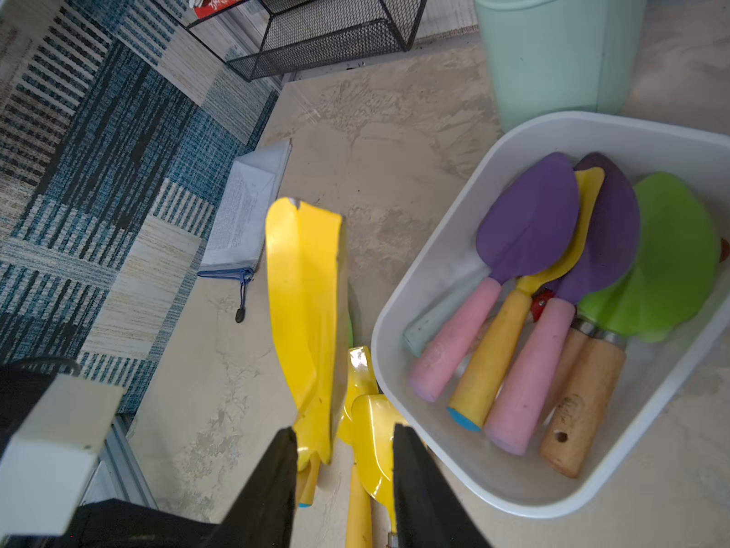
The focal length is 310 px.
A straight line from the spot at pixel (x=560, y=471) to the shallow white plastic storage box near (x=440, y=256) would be 6.3 inches long.
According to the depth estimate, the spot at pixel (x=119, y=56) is 18.0 inches from the camera.
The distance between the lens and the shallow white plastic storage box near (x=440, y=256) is 11.1 inches.
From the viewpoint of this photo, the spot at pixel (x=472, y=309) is 9.7 inches away.
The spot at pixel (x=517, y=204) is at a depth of 10.8 inches.
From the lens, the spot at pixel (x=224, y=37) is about 22.4 inches away.
